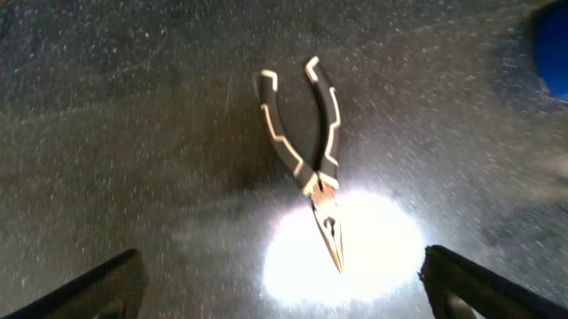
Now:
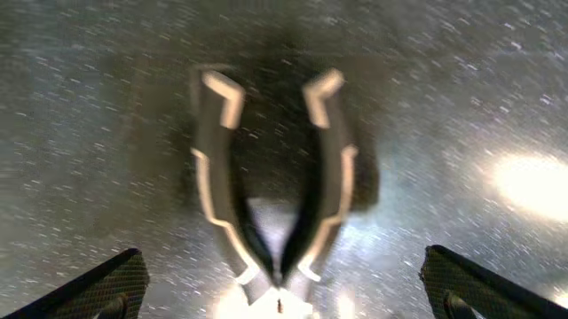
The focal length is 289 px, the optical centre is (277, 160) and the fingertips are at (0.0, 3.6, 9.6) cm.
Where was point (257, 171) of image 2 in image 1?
[292, 117]
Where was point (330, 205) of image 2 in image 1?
[331, 117]
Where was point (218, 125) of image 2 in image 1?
[271, 90]
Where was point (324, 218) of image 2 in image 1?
[330, 124]
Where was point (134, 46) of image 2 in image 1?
[227, 72]
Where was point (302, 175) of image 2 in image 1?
[315, 115]
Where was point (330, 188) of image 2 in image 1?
[328, 109]
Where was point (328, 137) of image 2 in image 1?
[320, 85]
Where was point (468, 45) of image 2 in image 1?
[375, 35]
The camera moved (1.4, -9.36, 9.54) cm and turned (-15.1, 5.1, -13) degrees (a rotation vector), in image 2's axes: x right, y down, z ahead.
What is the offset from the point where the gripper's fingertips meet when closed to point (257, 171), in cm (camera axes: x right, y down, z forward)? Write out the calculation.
Match in image 1: (292, 117)
Lens distortion: small
Without the rotation = (292, 117) rotated by (15.1, -5.1, 13) degrees = (286, 37)
Disparity in y = 37 − 171 = -134 px
Pixels from centre = 37 − 160 = -123 px
Depth = (focal length × move down − pixels from centre × move ahead) ÷ disparity = (289 × (-9.36) − (-123) × 9.54) ÷ (-134) = (-2705.04 − (-1173.42)) ÷ (-134) = -1531.62 ÷ (-134) = 11.4 cm
Right of the camera = (x − centre x) × depth ÷ focal length = (257 − 277) × 11.4 ÷ 289 = -0.8 cm
Down from the camera = (y − centre y) × depth ÷ focal length = (171 − 160) × 11.4 ÷ 289 = 0.4 cm
From the fingertips = (right, down, depth) − fingertips = (-0.8, 0.4, 11.4) − (0.0, 3.6, 9.6) = (-0.8, -3.2, 1.8) cm
Is that point where the fingertips would close? no
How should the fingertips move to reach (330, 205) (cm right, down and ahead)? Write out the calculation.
Match in image 1: (331, 117)
Lens distortion: small
Without the rotation = (331, 117) rotated by (15.1, -5.1, 13) degrees = (325, 48)
Disparity in y = 48 − 205 = -157 px
Pixels from centre = 48 − 160 = -112 px
Depth = (focal length × move down − pixels from centre × move ahead) ÷ disparity = (289 × (-9.36) − (-112) × 9.54) ÷ (-157) = (-2705.04 − (-1068.48)) ÷ (-157) = -1636.56 ÷ (-157) = 10.4 cm
Right of the camera = (x − centre x) × depth ÷ focal length = (330 − 277) × 10.4 ÷ 289 = 1.9 cm
Down from the camera = (y − centre y) × depth ÷ focal length = (205 − 160) × 10.4 ÷ 289 = 1.6 cm
From the fingertips = (right, down, depth) − fingertips = (1.9, 1.6, 10.4) − (0.0, 3.6, 9.6) = (1.9, -2.0, 0.8) cm
Is that point where the fingertips would close? no
